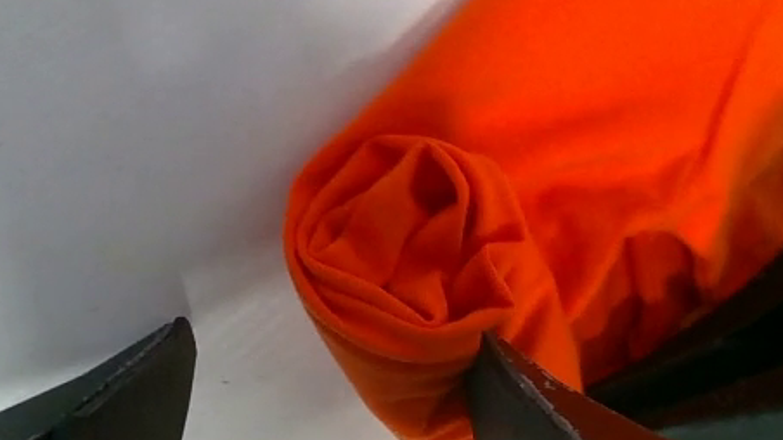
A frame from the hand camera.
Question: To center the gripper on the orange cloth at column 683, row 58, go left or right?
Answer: I'd say right.

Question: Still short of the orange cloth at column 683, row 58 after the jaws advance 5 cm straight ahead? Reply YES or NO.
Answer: YES

